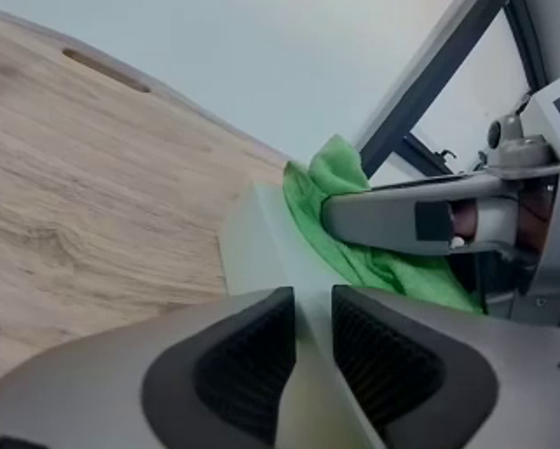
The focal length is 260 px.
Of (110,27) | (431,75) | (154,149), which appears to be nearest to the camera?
(154,149)

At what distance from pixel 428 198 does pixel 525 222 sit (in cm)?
5.0

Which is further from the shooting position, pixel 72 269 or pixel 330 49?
pixel 330 49

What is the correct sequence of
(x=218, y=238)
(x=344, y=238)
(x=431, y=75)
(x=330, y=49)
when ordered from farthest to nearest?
(x=431, y=75) > (x=330, y=49) > (x=218, y=238) > (x=344, y=238)

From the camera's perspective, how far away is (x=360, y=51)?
683 mm

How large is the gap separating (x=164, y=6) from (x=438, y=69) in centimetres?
88.0

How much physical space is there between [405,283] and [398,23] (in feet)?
2.927

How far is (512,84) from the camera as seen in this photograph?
89.1 cm

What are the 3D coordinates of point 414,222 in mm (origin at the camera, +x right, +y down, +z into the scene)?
(65, 1, 120)

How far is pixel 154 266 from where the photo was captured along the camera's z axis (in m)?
0.150

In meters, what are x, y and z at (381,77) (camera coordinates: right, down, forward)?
(0.345, -0.494, 0.765)

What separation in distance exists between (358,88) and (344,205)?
801mm

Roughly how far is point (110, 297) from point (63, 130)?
13.8 centimetres

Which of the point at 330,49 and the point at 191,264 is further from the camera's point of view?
the point at 330,49

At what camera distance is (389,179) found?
1.095 m

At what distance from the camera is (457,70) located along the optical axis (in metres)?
0.777

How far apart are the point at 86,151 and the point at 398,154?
3.456 feet

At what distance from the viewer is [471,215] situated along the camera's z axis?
0.351 feet

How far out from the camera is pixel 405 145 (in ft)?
3.111

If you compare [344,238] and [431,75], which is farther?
[431,75]

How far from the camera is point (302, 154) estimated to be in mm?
914

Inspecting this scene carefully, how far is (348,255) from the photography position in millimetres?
150

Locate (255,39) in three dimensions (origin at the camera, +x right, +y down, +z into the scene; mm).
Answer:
(-77, -492, 599)
